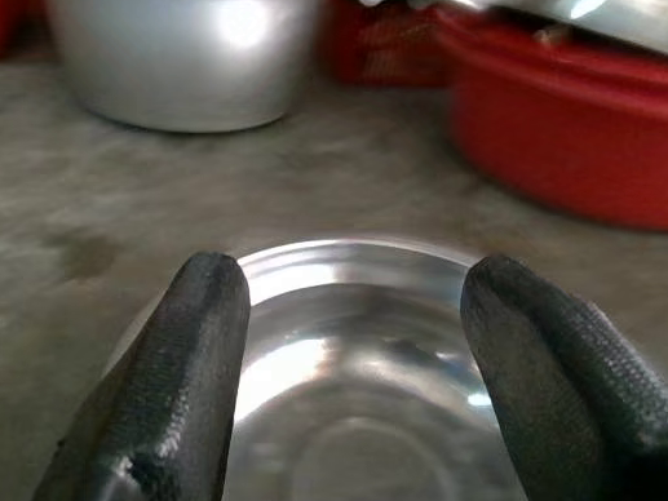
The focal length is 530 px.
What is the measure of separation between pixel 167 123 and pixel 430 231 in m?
0.205

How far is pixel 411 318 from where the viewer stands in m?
0.196

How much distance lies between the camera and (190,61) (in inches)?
13.41

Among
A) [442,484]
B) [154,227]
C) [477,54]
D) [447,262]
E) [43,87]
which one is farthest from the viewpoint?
[43,87]

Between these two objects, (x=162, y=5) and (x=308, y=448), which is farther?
(x=162, y=5)

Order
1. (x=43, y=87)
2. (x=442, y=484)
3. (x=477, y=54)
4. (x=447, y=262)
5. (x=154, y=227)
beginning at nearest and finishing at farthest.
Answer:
(x=442, y=484) → (x=447, y=262) → (x=154, y=227) → (x=477, y=54) → (x=43, y=87)

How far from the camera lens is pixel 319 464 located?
0.175 metres

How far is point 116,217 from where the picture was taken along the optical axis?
0.289 meters

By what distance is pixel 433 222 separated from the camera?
329 mm

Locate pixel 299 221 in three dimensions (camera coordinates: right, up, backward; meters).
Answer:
(-0.021, 0.017, -0.311)

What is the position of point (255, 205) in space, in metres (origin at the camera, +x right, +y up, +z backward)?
(-0.048, 0.027, -0.319)

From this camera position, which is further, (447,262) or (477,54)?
(477,54)

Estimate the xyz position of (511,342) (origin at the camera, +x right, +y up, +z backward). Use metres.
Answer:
(0.028, -0.014, -0.084)

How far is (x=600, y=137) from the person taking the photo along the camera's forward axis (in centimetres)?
30.3

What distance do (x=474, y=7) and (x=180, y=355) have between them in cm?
31.4

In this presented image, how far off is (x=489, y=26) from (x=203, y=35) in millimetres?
180

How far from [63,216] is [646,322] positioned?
1.031ft

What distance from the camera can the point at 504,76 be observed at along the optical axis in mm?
319

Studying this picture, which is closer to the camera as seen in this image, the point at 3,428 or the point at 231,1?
the point at 3,428

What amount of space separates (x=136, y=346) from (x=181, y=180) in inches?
11.08

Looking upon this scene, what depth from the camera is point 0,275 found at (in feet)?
0.786

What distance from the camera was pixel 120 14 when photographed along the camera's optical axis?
1.045 feet

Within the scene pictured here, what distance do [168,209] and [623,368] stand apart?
27.5 centimetres
